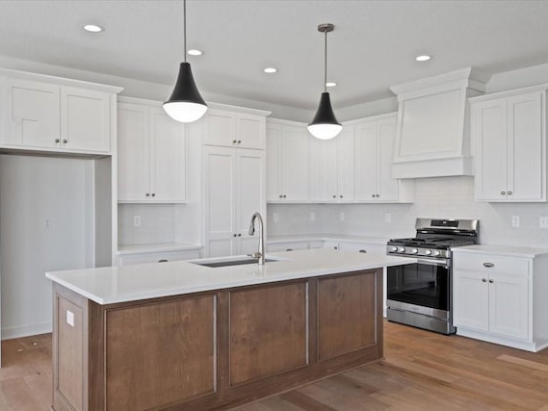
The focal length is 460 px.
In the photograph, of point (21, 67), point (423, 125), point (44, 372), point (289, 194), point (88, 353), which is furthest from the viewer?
point (289, 194)

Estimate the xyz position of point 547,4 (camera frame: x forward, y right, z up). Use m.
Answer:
(3.18, 1.86, 1.37)

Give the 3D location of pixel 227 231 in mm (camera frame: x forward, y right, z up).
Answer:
(5137, -514, -289)

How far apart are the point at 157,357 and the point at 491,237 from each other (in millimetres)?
3751

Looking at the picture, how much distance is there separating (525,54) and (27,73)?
14.3ft

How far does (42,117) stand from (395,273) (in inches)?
153

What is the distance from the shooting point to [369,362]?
3782 millimetres

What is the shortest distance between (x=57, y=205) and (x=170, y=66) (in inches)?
72.9

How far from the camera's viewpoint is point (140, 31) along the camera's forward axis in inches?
141

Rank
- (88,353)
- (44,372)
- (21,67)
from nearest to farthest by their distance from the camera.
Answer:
(88,353), (44,372), (21,67)

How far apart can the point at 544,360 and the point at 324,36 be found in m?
3.26

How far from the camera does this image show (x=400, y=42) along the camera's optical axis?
12.7ft

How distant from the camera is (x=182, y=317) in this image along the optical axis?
8.94 ft

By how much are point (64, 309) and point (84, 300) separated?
397mm

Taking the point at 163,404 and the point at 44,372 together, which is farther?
the point at 44,372

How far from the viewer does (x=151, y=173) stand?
4785 millimetres

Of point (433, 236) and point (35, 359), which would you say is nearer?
point (35, 359)

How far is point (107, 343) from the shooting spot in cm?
245

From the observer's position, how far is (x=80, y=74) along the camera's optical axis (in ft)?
15.2

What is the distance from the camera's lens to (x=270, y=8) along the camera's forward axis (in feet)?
10.5

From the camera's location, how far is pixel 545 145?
4258mm

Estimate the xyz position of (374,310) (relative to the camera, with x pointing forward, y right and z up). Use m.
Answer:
(3.83, 0.83, -0.87)
